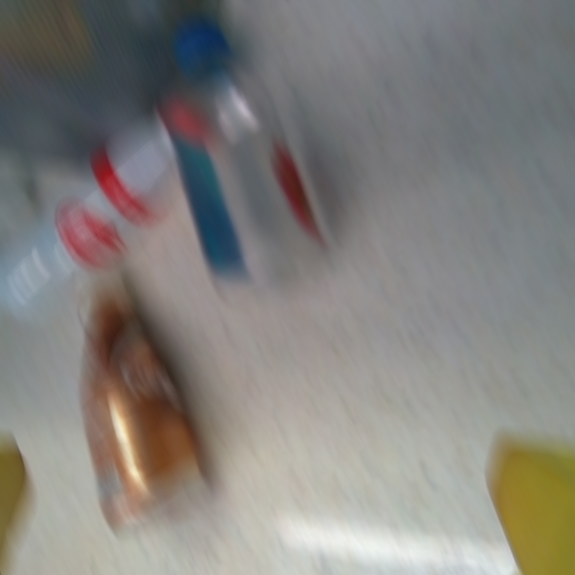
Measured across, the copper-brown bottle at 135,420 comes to 0.05 metres.
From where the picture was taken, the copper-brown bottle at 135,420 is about 0.26 metres away.
